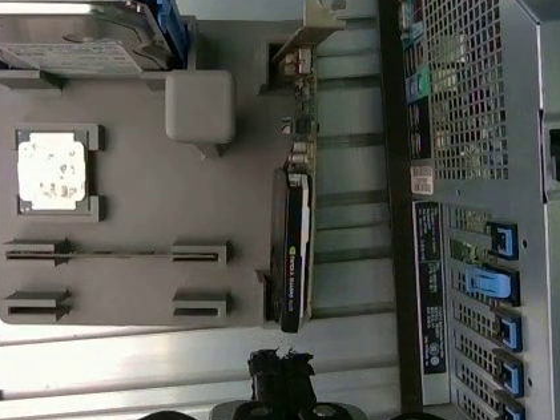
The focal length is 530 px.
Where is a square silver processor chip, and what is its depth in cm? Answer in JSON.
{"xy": [53, 158], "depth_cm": 33.9}
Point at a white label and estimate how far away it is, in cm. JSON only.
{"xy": [97, 57], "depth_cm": 28.3}
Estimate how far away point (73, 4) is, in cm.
20.5
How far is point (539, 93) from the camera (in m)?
0.20
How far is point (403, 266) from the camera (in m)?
0.35
